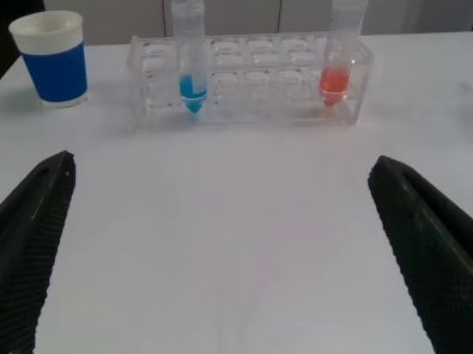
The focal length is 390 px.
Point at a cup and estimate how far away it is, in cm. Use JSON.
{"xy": [58, 43], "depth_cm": 40.9}
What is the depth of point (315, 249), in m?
0.291
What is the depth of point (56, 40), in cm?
40.6
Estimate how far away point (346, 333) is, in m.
0.241
